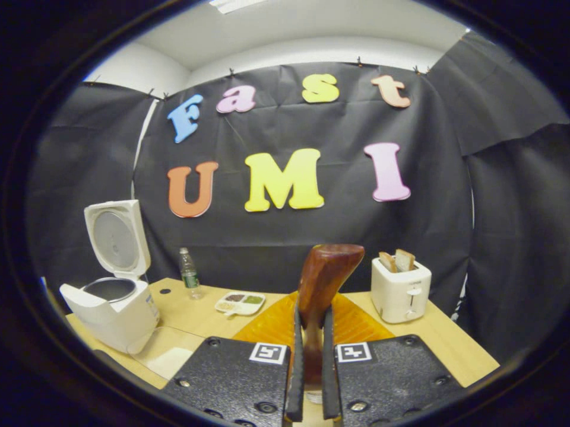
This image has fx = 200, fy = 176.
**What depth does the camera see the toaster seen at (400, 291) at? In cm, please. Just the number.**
37.5

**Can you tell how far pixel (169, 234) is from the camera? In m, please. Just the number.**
0.946

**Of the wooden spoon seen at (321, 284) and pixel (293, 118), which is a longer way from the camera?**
pixel (293, 118)

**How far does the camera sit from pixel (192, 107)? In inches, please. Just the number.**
38.9

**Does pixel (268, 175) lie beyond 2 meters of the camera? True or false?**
false

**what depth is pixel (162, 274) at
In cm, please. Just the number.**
95.7

